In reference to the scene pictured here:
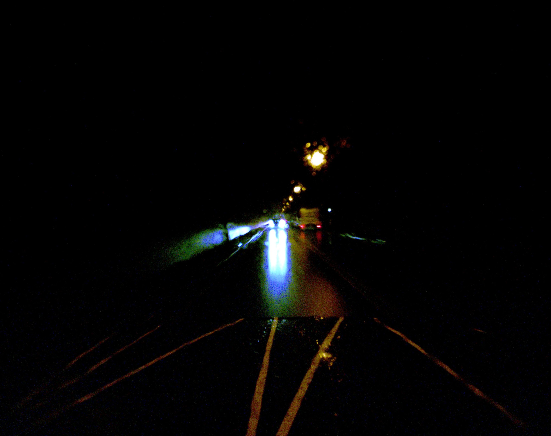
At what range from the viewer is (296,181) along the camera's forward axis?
17.9m

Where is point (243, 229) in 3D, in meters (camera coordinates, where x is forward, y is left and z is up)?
(18.46, 3.18, -0.91)

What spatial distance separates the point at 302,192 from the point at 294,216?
7.77 m

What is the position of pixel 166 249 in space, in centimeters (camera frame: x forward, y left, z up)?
(574, 328, -87)

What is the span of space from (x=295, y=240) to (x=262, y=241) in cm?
250

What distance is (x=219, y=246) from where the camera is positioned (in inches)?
415

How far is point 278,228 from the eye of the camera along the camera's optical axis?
92.3ft

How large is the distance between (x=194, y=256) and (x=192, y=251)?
19cm

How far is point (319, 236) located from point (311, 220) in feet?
6.13

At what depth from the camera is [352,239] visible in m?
14.2

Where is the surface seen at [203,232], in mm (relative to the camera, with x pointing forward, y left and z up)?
(8808, 3320, -543)

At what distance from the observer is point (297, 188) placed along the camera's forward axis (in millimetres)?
21843

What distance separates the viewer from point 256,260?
317 inches

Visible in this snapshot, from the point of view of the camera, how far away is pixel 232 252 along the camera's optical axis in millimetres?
9104

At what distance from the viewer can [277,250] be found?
33.5 feet

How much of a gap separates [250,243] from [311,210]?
8215mm

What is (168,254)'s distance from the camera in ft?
19.1
